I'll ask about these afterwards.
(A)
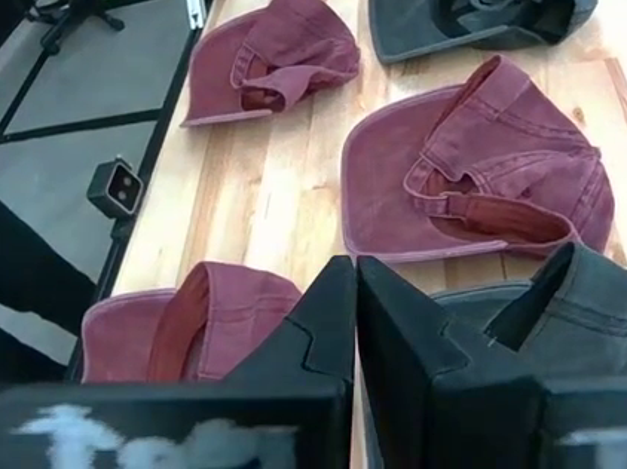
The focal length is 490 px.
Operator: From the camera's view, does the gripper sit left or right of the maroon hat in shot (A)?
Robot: left
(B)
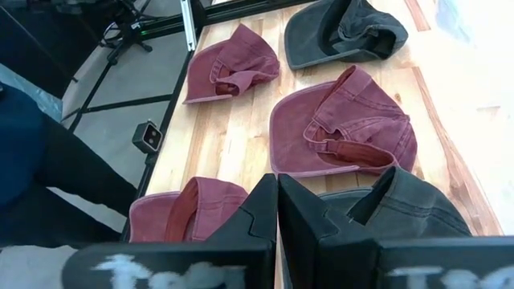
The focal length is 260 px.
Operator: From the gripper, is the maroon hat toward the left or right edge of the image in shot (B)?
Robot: right
